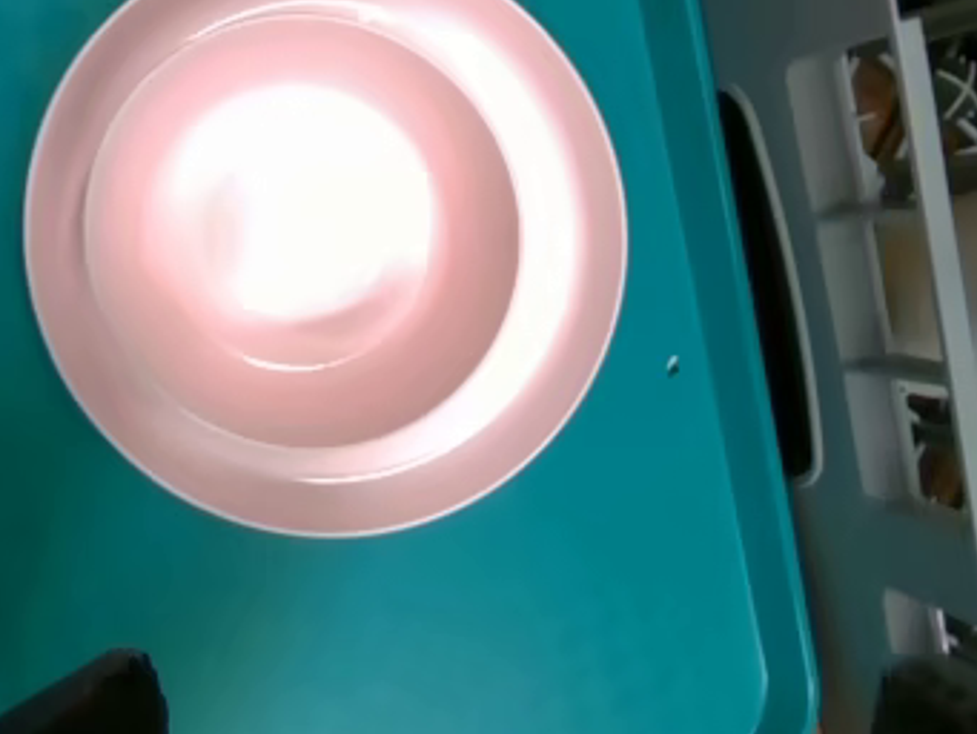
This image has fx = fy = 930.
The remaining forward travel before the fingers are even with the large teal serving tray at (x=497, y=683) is one hundred ninety-one millimetres.
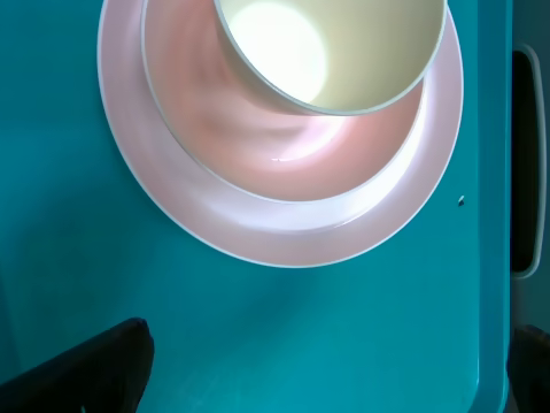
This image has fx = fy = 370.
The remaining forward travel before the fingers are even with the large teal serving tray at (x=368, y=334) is one hundred eleven millimetres.
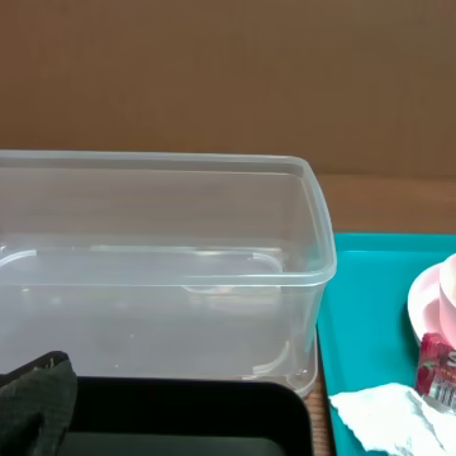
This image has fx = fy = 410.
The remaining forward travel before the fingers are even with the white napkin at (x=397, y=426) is one hundred millimetres.
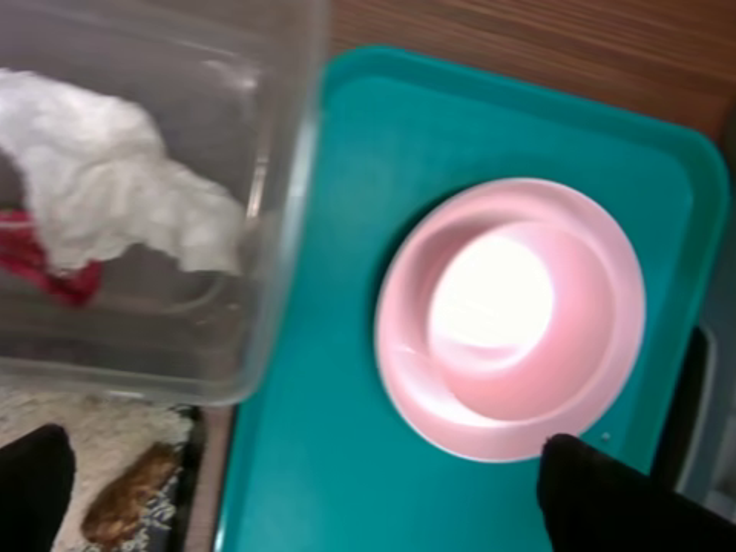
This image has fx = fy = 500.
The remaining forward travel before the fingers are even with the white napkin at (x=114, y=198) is one hundred eighty-three millimetres.
